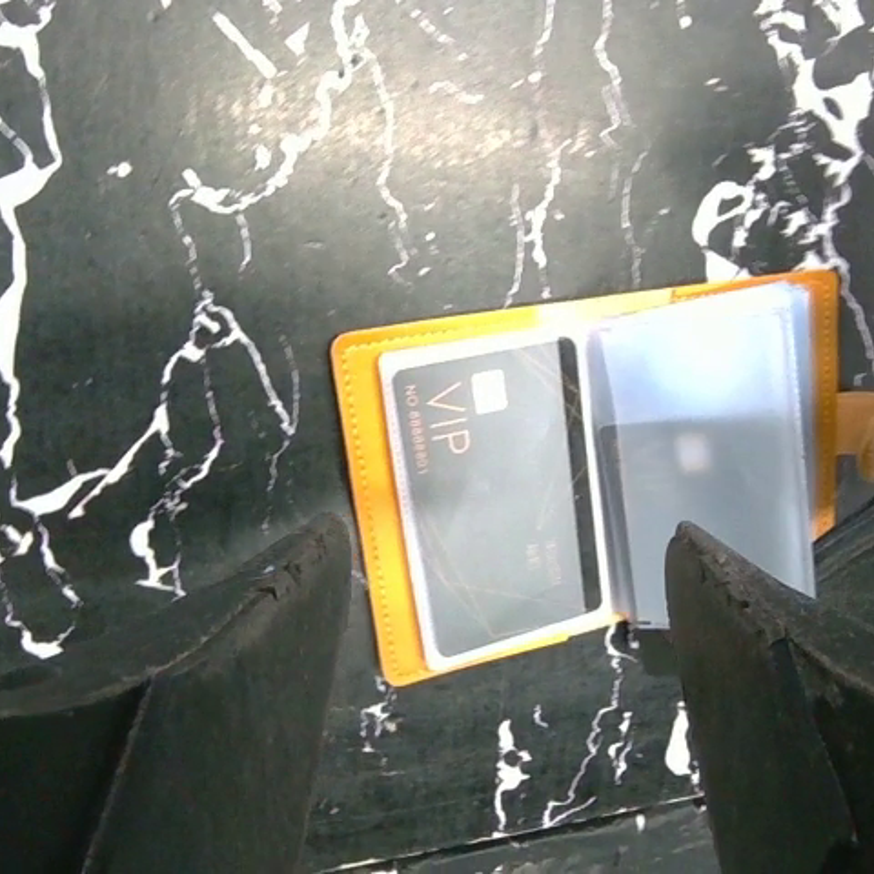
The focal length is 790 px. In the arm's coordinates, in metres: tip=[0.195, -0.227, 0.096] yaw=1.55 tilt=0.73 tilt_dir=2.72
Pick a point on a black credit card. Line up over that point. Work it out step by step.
Black credit card: pixel (485, 408)
Spot straight below the gripper: (415, 452)
Error right in the image ≈ 0.020 m
Error up in the image ≈ 0.011 m
Image right, in the arm's axes = (cos(yaw), sin(yaw)) = (cos(1.55), sin(1.55)) = (0.021, 1.000)
Image up, in the arm's axes = (-sin(yaw), cos(yaw)) = (-1.000, 0.021)
Move = error right × image right + error up × image up = 0.020 × (0.021, 1.000) + 0.011 × (-1.000, 0.021) = (-0.011, 0.020) m
Goal = tip + move = (0.195, -0.227) + (-0.011, 0.020) = (0.184, -0.207) m
Length of the move = √((-0.011)² + 0.020²) = 0.023 m
Lined up before the move (within 0.02 m)? 0.023 ≥ 0.02, so no
